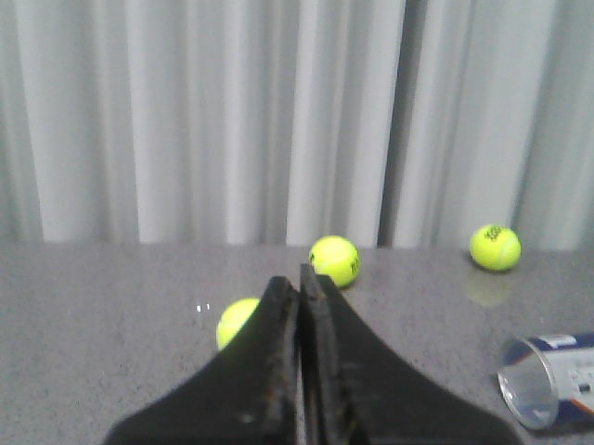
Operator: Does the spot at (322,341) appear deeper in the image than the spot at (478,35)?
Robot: nope
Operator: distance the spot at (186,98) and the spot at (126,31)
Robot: About 0.12 m apart.
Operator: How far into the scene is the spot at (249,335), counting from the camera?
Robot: Somewhere near 0.09 m.
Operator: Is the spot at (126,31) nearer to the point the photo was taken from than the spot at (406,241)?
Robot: yep
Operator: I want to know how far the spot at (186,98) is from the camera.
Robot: About 0.67 m from the camera.
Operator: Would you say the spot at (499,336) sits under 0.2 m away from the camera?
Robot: nope
